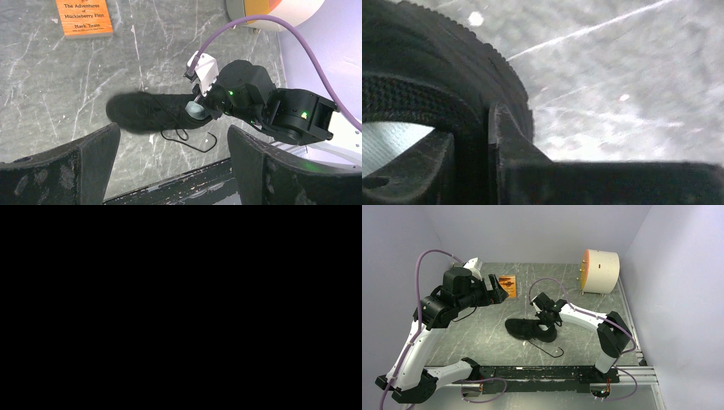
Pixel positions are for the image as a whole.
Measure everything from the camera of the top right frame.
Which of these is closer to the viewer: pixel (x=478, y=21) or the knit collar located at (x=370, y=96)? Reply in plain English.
Depth-wise, of pixel (x=478, y=21) and the knit collar located at (x=370, y=96), the nearer is the knit collar located at (x=370, y=96).

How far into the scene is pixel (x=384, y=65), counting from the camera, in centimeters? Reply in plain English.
In this image, the depth of pixel (x=384, y=65) is roughly 11.1 cm.

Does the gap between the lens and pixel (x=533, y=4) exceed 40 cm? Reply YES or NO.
NO

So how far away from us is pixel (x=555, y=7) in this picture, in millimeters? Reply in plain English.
From the viewpoint of this photo, pixel (x=555, y=7) is 191 mm away.

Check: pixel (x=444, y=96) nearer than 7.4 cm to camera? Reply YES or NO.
NO

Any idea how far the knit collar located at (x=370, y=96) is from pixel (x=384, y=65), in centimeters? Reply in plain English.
From the knit collar located at (x=370, y=96) to pixel (x=384, y=65) it is 1.0 cm.

